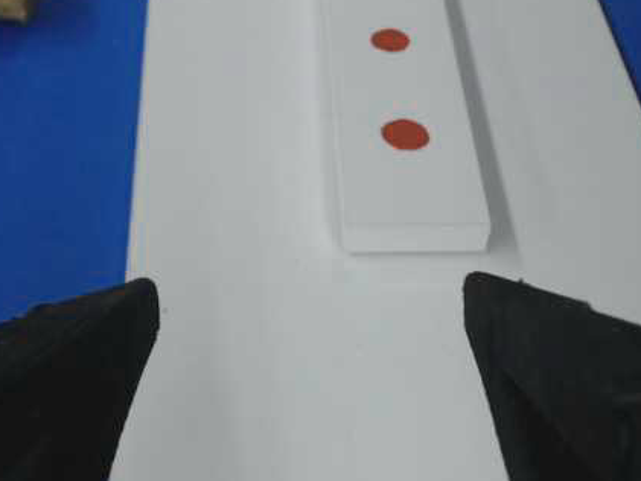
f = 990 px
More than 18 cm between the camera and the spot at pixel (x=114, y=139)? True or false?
true
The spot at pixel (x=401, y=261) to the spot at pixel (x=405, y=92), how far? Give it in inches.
approx 2.9 in
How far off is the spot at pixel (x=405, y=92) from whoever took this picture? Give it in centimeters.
It's roughly 40.0 cm from the lens.
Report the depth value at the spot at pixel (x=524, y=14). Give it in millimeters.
The camera is 469 mm from the spot at pixel (x=524, y=14).
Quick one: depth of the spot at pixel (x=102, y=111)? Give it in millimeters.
Its depth is about 423 mm.
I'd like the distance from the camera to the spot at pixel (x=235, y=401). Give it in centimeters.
It's roughly 33.4 cm from the lens.
